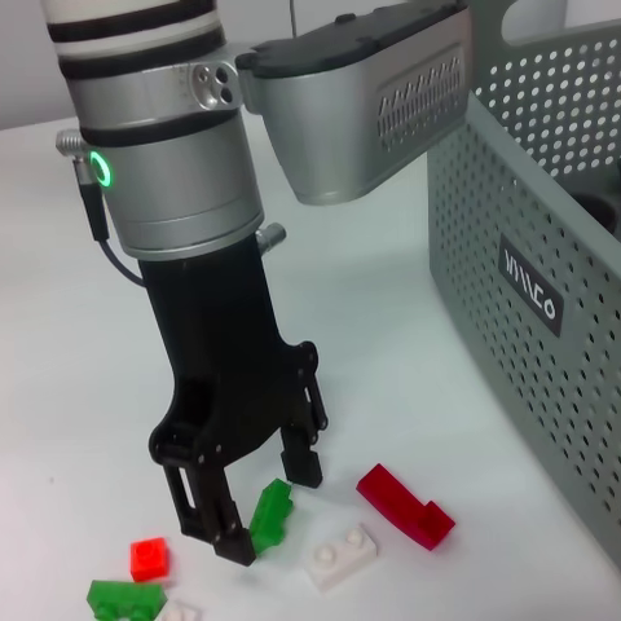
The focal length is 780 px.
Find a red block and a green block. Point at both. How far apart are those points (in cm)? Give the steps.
Red block: at (424, 523), depth ≈ 37.1 cm
Green block: at (114, 600), depth ≈ 34.7 cm
Difference across the image ≈ 14.1 cm
Depth difference = 37.1 - 34.7 = 2.4 cm
Straight-line distance = sqrt(difference across the image^2 + depth difference^2) = sqrt(14.1^2 + 2.4^2) = 14.3 cm
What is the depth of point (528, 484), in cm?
39.2
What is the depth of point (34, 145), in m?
0.674
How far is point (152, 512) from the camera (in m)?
0.392
